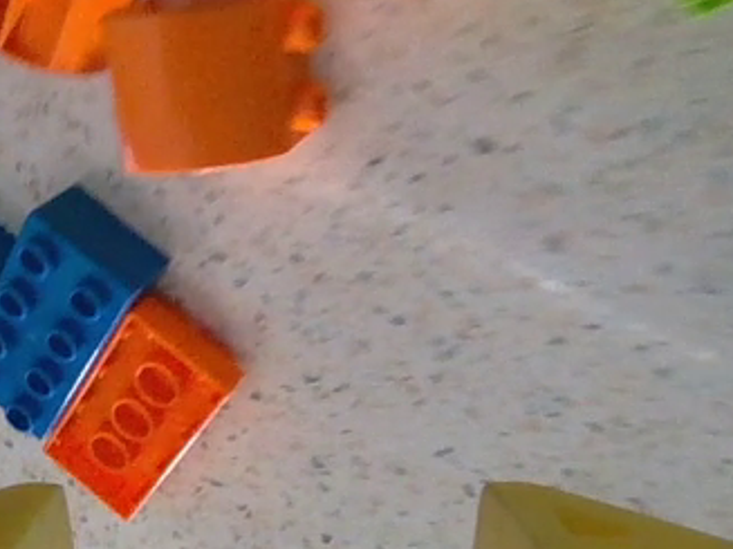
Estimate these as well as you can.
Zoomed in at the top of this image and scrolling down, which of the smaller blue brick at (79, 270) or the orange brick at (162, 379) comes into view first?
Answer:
the smaller blue brick
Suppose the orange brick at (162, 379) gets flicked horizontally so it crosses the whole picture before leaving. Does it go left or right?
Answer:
right
